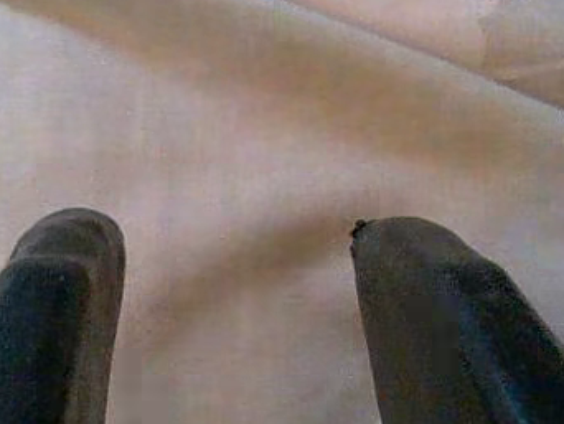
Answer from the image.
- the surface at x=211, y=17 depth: 16 cm.
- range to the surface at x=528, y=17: 17 cm.
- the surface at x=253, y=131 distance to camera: 16 cm.
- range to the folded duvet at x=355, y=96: 15 cm.
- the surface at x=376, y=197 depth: 15 cm.
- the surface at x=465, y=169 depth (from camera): 15 cm.
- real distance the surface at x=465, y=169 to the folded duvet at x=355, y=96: 3 cm.
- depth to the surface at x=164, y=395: 14 cm.
